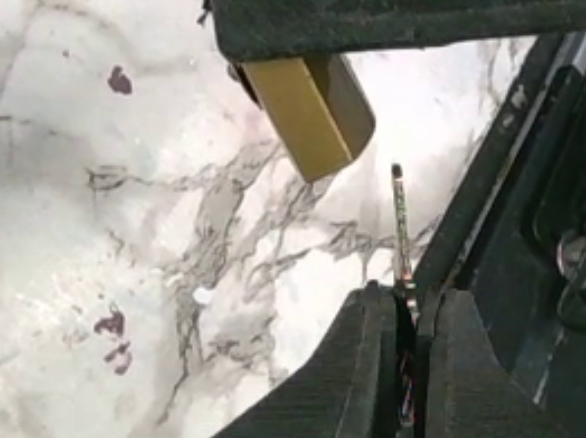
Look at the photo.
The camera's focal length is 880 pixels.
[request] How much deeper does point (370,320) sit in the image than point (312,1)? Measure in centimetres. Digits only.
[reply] 2.3
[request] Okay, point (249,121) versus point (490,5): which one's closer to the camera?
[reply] point (490,5)
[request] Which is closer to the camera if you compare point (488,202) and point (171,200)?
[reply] point (171,200)
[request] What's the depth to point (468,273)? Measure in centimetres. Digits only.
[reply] 38.9
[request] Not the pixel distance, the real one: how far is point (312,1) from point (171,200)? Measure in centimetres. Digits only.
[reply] 21.3
